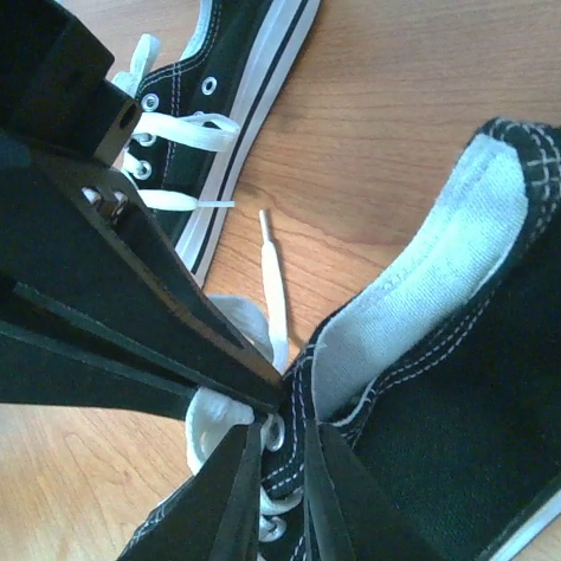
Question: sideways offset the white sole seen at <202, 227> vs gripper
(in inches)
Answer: Close to 1.6 inches to the left.

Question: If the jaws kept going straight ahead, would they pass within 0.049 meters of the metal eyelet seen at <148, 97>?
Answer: Nope

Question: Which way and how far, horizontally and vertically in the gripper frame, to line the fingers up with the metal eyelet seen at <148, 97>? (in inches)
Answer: The gripper should go 2.8 inches to the left and 2.2 inches up.

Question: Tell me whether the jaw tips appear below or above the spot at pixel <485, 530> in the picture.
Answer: The jaw tips appear above the spot at pixel <485, 530> in the picture.

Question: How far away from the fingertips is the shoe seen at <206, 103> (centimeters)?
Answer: My estimate: 18.3 centimeters.

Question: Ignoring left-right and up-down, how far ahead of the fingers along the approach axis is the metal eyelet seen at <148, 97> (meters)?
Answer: The metal eyelet seen at <148, 97>: 0.184 meters.

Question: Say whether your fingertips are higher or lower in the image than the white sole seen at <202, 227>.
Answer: The fingertips are lower in the image.

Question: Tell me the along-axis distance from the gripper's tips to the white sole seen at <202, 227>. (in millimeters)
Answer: About 155 millimeters, forward only.

